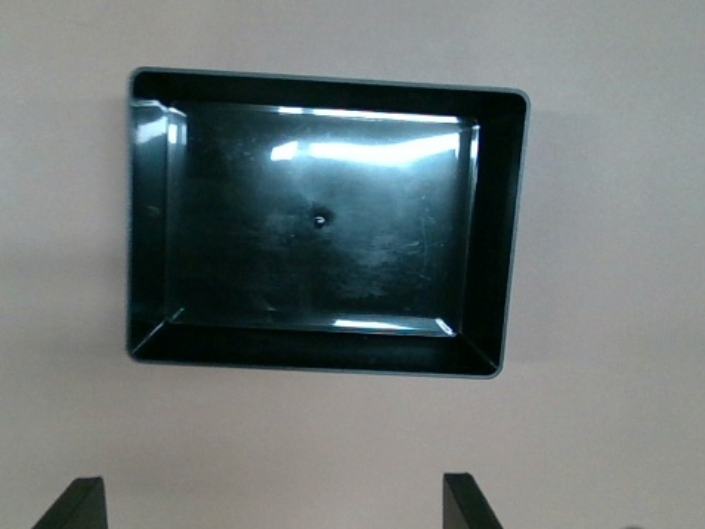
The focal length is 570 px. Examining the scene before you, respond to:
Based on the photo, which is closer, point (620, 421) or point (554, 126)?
point (554, 126)

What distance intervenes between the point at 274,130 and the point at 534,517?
19.41 inches

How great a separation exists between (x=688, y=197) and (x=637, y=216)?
0.053 metres

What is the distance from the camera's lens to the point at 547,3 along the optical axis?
55.6cm

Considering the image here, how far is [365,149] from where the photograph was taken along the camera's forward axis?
56.2 centimetres

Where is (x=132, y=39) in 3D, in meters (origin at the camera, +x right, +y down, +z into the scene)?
(-0.209, -0.214, 0.531)

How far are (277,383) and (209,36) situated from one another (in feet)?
1.142

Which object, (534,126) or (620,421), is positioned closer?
(534,126)

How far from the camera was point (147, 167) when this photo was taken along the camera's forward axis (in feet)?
1.637

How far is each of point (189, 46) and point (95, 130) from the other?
0.401 ft

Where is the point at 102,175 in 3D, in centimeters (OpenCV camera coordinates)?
(-24.5, -8.8, 54.6)

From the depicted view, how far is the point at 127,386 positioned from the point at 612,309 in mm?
505

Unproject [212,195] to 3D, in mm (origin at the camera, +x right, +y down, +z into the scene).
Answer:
(-138, -68, 556)

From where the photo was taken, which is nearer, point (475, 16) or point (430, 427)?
point (475, 16)

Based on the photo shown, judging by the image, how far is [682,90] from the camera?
1.893 ft

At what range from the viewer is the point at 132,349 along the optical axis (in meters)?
0.473

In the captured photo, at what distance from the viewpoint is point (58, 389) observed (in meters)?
0.568

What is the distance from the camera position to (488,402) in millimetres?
606

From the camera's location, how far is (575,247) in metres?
0.591

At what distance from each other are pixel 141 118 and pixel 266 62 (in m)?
0.138

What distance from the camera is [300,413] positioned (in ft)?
1.941
